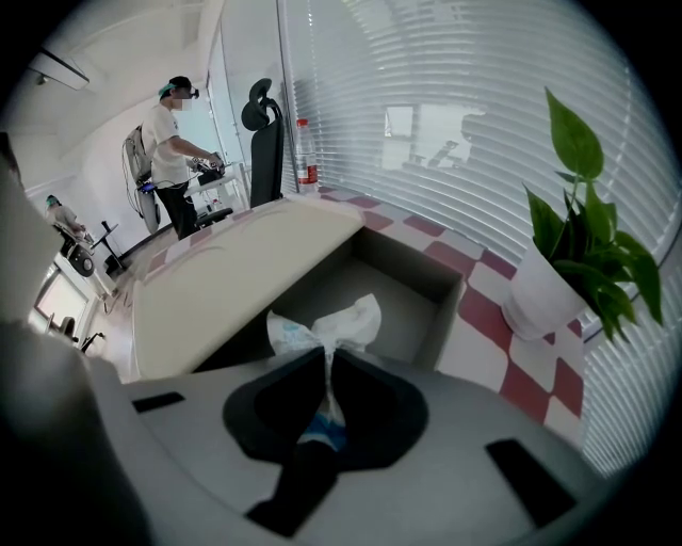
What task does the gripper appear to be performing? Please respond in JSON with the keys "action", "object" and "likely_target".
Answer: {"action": "holding and possibly placing or removing", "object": "crumpled white item with some blue on it", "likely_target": "open box"}
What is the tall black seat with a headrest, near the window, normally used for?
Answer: It is normally used for sitting on, typically while working at a desk.
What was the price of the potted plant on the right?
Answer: The photo does not show the plant's price, so it cannot be determined.
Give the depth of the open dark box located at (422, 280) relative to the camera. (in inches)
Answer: 7.0 in.
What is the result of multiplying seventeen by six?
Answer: One hundred and two.
